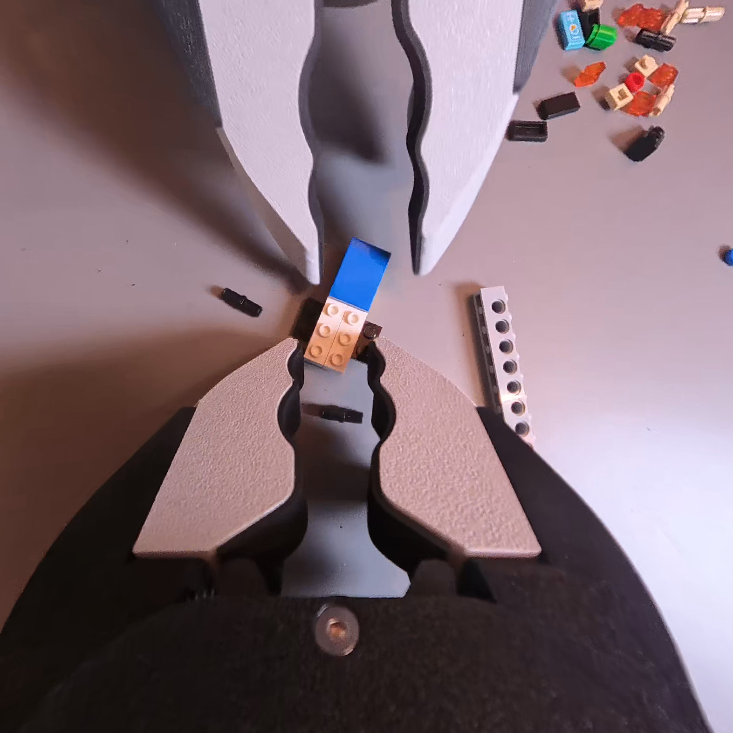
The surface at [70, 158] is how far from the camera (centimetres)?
14.3 centimetres
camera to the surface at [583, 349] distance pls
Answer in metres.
0.165 metres
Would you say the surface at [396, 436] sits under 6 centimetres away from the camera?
no
